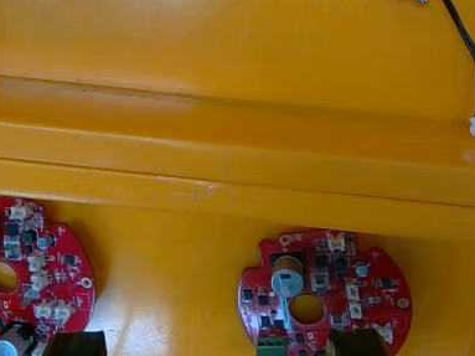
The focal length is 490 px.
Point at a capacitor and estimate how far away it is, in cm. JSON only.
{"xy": [287, 278], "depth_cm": 24.3}
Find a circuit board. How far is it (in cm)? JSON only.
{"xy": [346, 285], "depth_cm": 25.3}
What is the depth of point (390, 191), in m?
0.188
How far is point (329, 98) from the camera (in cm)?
24.4
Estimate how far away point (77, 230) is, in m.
0.264
